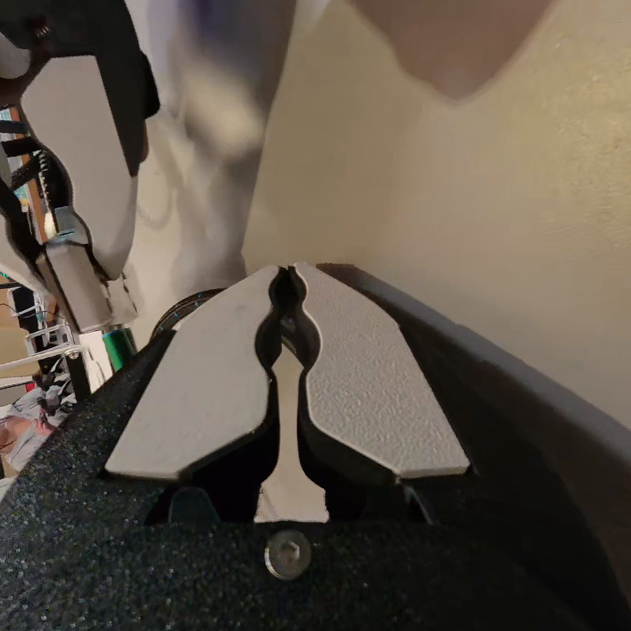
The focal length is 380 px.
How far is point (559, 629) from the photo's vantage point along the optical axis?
0.155 feet

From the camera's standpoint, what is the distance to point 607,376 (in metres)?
0.086

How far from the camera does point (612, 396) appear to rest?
0.282 ft

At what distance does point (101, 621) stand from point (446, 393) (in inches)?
2.59

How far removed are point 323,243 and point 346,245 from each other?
0.011m

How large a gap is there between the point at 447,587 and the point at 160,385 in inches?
2.35

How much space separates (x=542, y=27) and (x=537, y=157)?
2.6 centimetres

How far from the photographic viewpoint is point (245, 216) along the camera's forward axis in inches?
6.88

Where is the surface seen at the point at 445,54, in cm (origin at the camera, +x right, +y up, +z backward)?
(3.3, 6.6, -9.5)

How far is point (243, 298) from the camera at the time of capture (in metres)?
0.105

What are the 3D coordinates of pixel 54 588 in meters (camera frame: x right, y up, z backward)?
(-0.032, -0.033, -0.046)

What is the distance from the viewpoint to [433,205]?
0.348 ft

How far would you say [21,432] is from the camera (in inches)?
73.19

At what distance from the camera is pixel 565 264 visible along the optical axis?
87 millimetres

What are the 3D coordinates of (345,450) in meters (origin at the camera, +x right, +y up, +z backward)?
(0.005, -0.024, -0.069)

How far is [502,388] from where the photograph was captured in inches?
4.07

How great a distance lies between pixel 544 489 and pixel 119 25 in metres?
0.161
